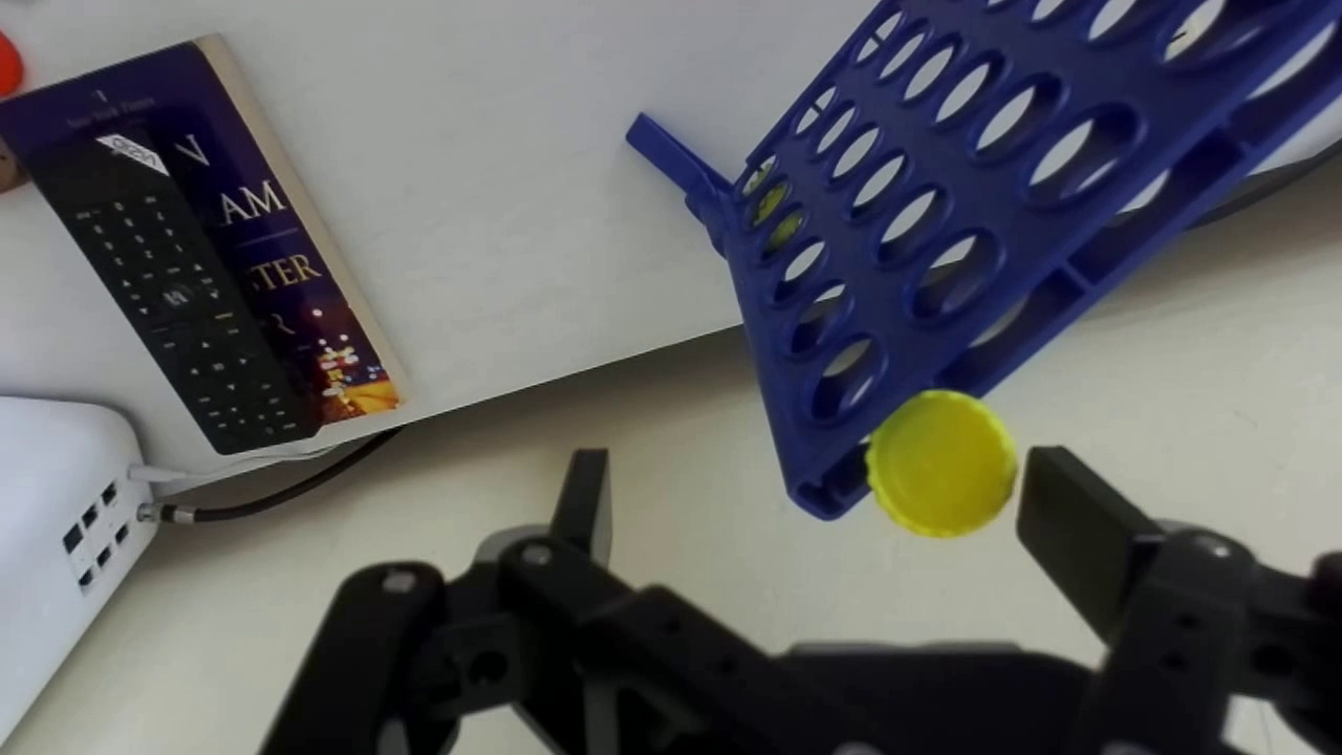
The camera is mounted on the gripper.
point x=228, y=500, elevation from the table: 0.0 centimeters
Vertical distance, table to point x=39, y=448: 4.8 centimeters
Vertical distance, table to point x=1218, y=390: 8.0 centimeters
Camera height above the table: 38.0 centimeters
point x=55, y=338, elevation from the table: 0.0 centimeters
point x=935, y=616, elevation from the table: 17.1 centimeters
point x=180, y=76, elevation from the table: 2.7 centimeters
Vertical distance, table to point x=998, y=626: 18.2 centimeters
